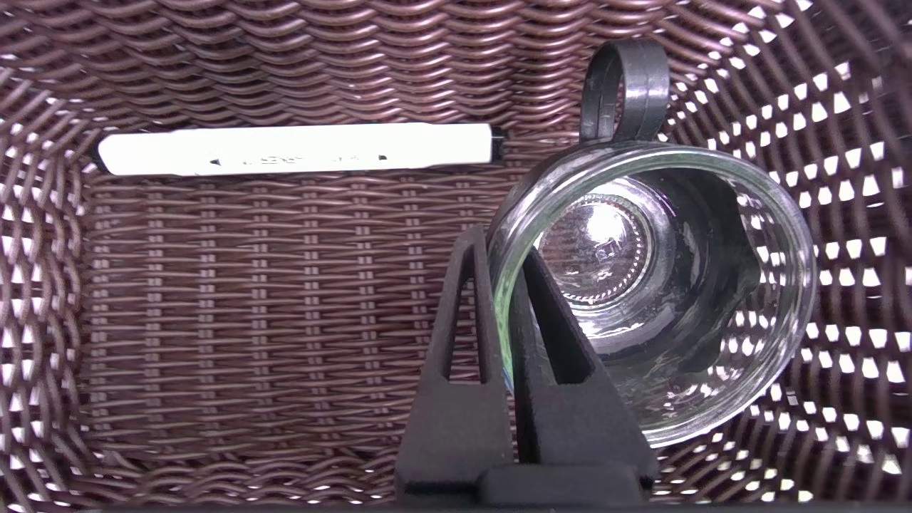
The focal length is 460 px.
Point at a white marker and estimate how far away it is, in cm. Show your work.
Pixel: (201, 152)
Edge pixels: (98, 155), (498, 143)
Size in the image = sqrt((498 - 98)^2 + (155 - 143)^2) = 400 px
Real size ≈ 15.7 cm
Distance = focal length * real size / size in the image = 460 * 15.7 / 400 = 18.1 cm
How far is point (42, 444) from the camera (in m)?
0.161
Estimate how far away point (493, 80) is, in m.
0.166
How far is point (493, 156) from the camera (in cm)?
19.0
